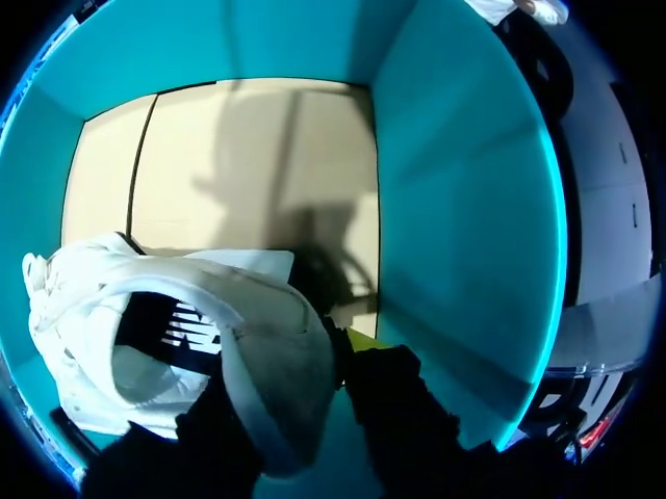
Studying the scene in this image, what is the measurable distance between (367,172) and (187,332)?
0.170 meters

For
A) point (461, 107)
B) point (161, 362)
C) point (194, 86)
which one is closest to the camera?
point (461, 107)

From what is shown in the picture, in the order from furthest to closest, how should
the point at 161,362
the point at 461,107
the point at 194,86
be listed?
the point at 194,86 → the point at 161,362 → the point at 461,107

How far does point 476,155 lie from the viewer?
0.217ft

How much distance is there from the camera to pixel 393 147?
0.451ft

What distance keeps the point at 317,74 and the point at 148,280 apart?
19.7cm

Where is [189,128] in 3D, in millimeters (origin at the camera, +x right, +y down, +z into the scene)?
(-116, -103, 140)

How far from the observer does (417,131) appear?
0.348ft

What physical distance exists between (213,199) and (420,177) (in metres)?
0.141

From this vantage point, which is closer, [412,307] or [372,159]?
[412,307]

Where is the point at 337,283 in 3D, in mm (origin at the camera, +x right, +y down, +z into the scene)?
(8, 25, 162)

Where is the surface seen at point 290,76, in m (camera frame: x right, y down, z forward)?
(-0.032, -0.155, 0.150)

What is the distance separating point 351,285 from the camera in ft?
0.536

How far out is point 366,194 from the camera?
0.544ft

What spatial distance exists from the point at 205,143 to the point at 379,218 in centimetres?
15.3

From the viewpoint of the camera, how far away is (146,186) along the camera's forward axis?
0.440ft

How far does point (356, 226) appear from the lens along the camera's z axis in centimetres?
16.4

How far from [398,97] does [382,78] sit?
0.041 metres

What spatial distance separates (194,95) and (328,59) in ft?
0.411

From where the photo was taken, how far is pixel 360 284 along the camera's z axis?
0.164 m

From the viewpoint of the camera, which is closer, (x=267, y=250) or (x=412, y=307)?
(x=412, y=307)

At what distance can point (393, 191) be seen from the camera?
0.464ft

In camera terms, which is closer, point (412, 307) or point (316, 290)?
point (412, 307)
